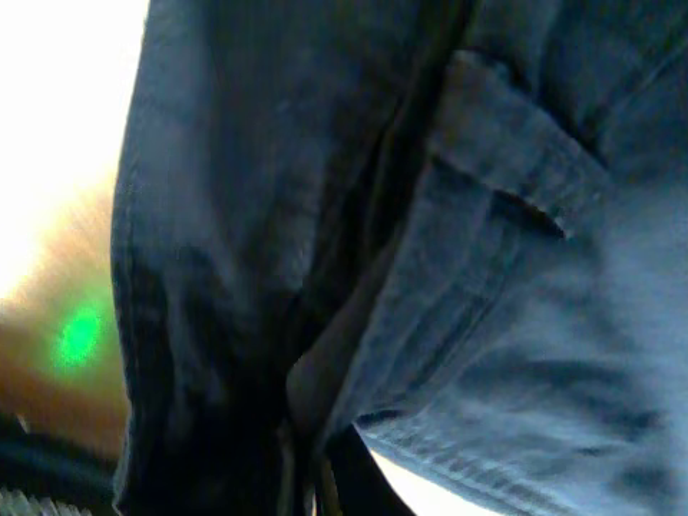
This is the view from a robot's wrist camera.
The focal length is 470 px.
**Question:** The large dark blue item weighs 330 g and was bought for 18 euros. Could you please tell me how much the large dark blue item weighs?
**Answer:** The large dark blue item weighs 330 g.

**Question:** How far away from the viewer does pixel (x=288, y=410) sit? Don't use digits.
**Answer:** nine centimetres

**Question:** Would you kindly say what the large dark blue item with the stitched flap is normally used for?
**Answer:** Wearing as clothing

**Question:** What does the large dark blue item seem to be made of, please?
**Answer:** It seems to be made of a denim-like woven fabric.

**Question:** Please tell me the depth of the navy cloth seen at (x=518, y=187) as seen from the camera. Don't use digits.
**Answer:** ten centimetres

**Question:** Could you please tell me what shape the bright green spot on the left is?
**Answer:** The bright green spot is roughly oval.

